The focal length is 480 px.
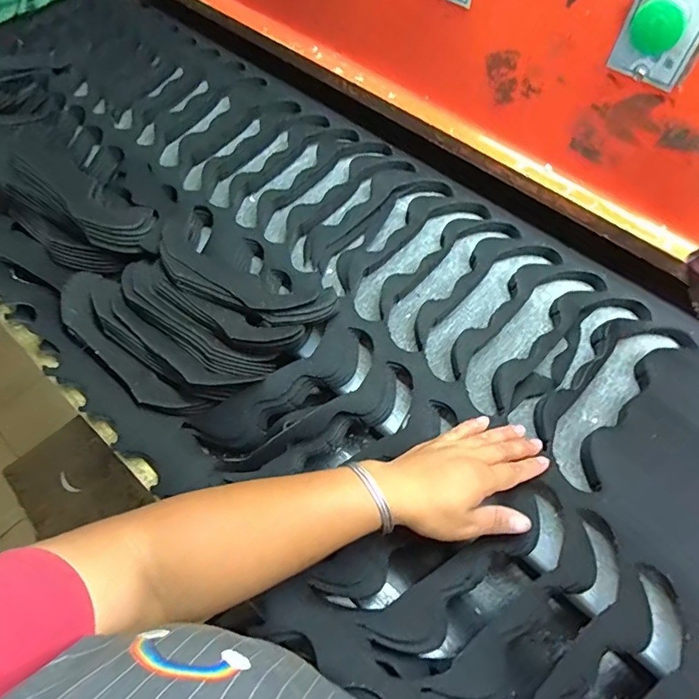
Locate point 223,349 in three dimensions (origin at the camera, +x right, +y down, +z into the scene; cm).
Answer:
(-13.4, 0.0, 51.6)

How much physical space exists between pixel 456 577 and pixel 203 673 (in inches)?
9.81

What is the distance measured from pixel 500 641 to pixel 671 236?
425 mm

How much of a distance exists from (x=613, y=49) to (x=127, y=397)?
1.843ft

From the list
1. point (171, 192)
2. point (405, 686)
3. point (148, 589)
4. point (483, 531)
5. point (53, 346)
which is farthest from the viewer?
point (171, 192)

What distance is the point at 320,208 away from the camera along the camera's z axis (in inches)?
25.05

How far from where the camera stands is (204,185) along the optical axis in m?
0.670

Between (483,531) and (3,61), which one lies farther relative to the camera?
(3,61)

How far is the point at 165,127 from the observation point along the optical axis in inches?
28.74

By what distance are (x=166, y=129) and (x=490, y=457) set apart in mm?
656

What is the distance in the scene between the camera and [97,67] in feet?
2.520

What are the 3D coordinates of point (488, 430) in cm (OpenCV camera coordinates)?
(13.6, 7.9, 47.3)

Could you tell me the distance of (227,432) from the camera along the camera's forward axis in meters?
0.496

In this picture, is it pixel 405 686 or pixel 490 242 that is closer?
pixel 405 686

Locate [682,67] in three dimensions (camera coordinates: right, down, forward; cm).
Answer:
(27.4, -23.3, 39.9)

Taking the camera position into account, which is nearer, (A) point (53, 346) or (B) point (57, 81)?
(A) point (53, 346)

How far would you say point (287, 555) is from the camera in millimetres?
366

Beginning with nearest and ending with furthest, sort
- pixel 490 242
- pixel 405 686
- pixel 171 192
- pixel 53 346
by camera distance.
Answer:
pixel 405 686 → pixel 53 346 → pixel 490 242 → pixel 171 192

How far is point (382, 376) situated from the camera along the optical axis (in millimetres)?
512

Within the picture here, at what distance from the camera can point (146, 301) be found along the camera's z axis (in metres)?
0.552

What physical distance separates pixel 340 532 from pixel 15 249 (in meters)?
0.525

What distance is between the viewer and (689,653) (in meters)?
0.391
